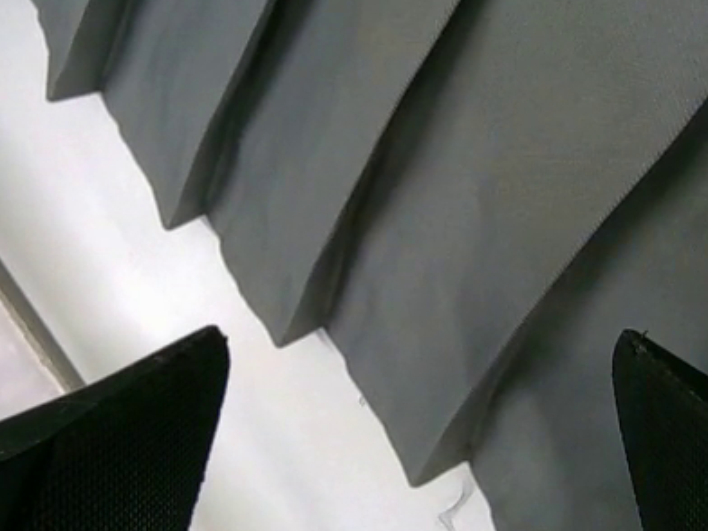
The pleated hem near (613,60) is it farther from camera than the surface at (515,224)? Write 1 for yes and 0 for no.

0

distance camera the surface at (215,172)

27.3 cm

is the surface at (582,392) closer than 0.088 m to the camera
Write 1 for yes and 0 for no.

0

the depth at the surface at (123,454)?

10.8 cm

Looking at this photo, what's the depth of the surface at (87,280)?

39.0 cm

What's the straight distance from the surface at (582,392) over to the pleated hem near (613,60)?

9.3 cm

